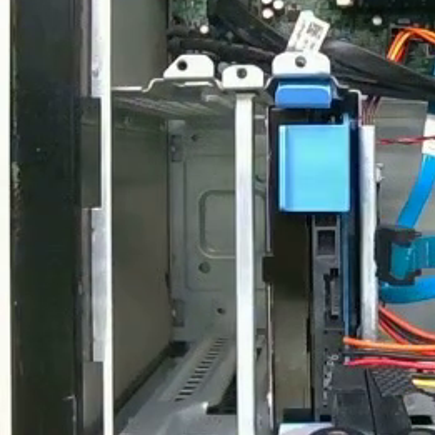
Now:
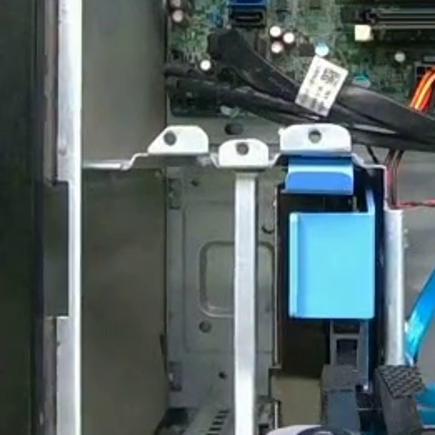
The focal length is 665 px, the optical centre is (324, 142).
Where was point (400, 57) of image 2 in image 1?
[377, 21]
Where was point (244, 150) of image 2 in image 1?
[243, 74]
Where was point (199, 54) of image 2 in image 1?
[197, 20]
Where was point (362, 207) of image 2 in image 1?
[339, 122]
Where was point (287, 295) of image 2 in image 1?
[277, 193]
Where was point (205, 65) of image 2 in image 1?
[204, 30]
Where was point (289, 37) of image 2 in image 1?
[278, 4]
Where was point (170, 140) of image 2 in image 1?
[182, 67]
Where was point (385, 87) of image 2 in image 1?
[365, 49]
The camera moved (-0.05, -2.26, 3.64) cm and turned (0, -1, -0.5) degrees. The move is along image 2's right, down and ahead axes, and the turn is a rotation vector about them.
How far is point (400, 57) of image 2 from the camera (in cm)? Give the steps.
Match in image 1: (377, 21)
Lens distortion: small
Without the rotation = (377, 21) rotated by (0, 1, 0.5) degrees = (390, 21)
Parallax in y = 21 - 57 = -36 px
Pixels from centre = 21 - 142 = -121 px
Depth = (focal length × move down - pixels from centre × move ahead) / parallax = (665 × (-2.26) - (-121) × 3.64) / (-36) = (-1502.9 - (-440.44)) / (-36) = -1062.46 / (-36) = 29.5 cm
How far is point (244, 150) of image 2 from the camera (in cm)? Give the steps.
Match in image 1: (243, 74)
Lens distortion: small
Without the rotation = (243, 74) rotated by (0, 1, 0.5) degrees = (255, 73)
Parallax in y = 73 - 150 = -77 px
Pixels from centre = 73 - 142 = -69 px
Depth = (focal length × move down - pixels from centre × move ahead) / parallax = (665 × (-2.26) - (-69) × 3.64) / (-77) = (-1502.9 - (-251.16)) / (-77) = -1251.74 / (-77) = 16.3 cm
